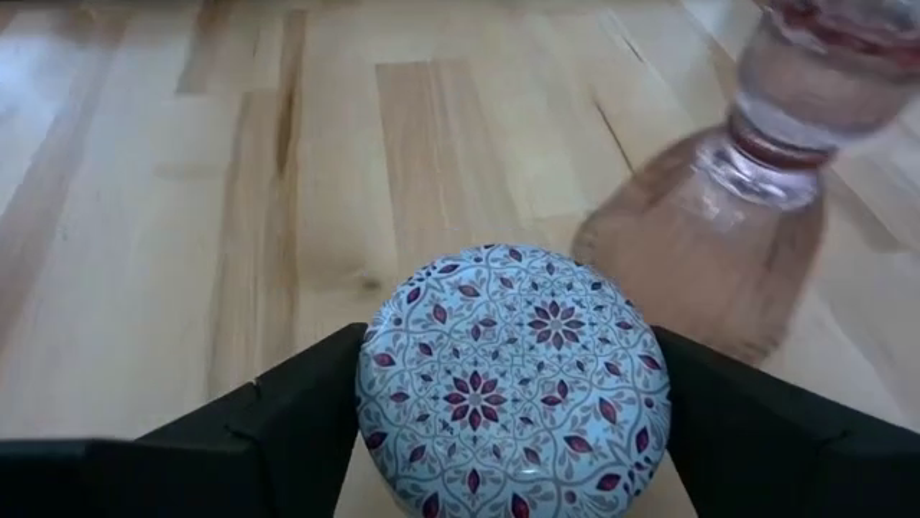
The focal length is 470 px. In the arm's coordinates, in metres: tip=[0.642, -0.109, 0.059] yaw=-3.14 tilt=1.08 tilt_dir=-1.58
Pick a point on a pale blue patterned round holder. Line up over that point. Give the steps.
Pale blue patterned round holder: at (515, 407)
Spot straight below the gripper: (507, 344)
Gap right in the image ~ -0.002 m
Gap up in the image ~ -0.023 m
Image right, in the arm's axes = (cos(yaw), sin(yaw)) = (cos(-3.14), sin(-3.14)) = (-1.000, -0.002)
Image up, in the arm's axes = (-sin(yaw), cos(yaw)) = (0.002, -1.000)
Move = gap right * image right + gap up * image up = -0.002 * (-1.000, -0.002) + (-0.023) * (0.002, -1.000) = (0.002, 0.023) m
Target = tip + move = (0.642, -0.109) + (0.002, 0.023) = (0.644, -0.086) m
Length of the move = sqrt(0.002**2 + 0.023**2) = 0.023 m
Lined up before moving (within 0.02 m)? 0.023 >= 0.02, so no
